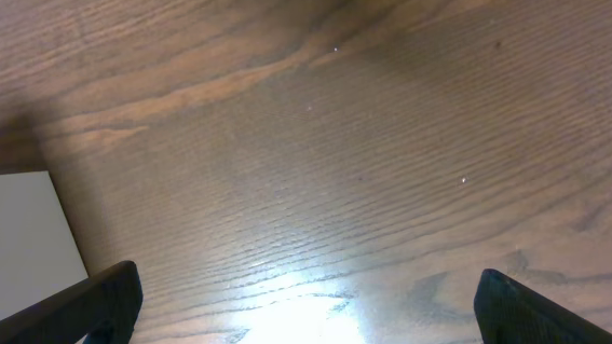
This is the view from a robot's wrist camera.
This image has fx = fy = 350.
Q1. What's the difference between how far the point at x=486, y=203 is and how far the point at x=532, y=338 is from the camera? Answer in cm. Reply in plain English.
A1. The point at x=486, y=203 is 18.8 cm farther back.

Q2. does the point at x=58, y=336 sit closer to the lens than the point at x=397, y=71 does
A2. yep

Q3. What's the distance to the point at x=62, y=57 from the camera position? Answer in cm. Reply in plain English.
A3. It's roughly 28.9 cm from the lens.

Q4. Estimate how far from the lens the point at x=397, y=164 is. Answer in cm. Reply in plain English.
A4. Approximately 26.6 cm.

